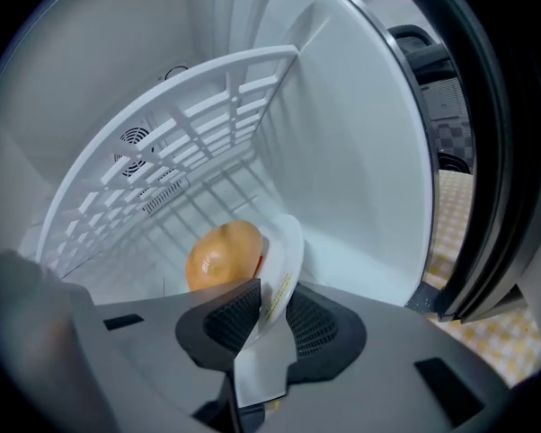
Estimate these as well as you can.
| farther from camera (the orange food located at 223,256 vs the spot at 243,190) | the spot at 243,190 |
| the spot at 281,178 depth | 18.5 cm |
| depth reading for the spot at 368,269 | 10.6 cm |
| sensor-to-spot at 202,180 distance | 20.4 cm |
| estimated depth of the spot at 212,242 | 12.5 cm |
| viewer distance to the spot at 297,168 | 13.4 cm |
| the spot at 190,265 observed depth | 12.3 cm |
